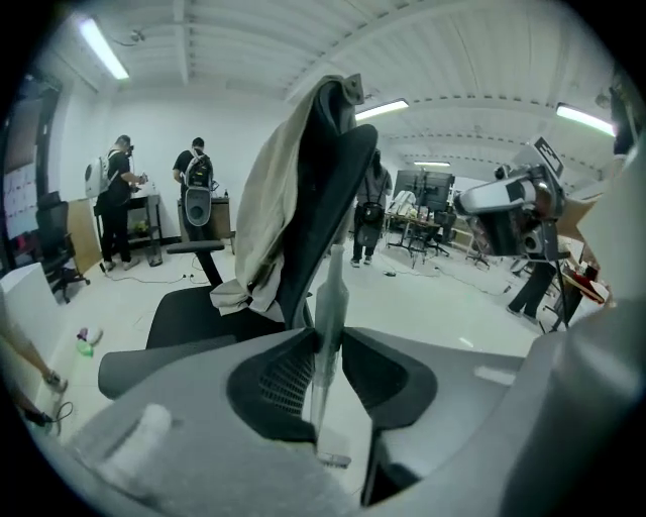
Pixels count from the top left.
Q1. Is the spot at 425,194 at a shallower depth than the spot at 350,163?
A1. nope

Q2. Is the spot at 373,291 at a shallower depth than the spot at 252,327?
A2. nope

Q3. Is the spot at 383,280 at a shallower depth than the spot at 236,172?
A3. yep

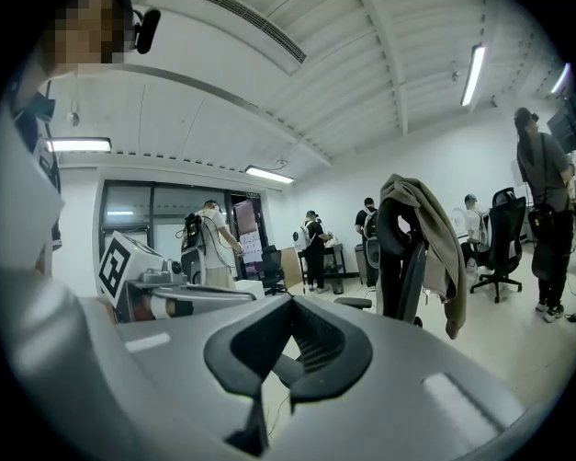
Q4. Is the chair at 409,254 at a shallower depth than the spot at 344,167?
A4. yep

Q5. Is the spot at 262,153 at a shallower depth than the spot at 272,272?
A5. yep

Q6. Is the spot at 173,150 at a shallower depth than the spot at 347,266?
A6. yep

